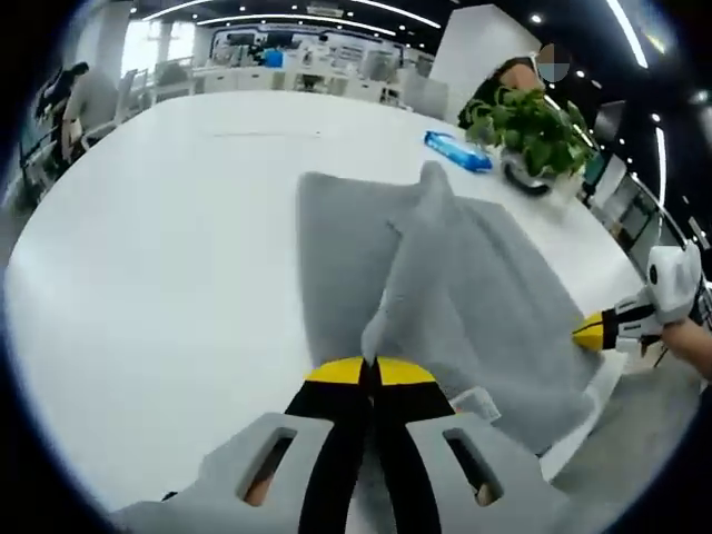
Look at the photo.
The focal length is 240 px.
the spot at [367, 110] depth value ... 69 cm
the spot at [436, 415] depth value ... 6 cm
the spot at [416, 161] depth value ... 42 cm
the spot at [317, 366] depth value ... 13 cm
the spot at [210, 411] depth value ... 9 cm
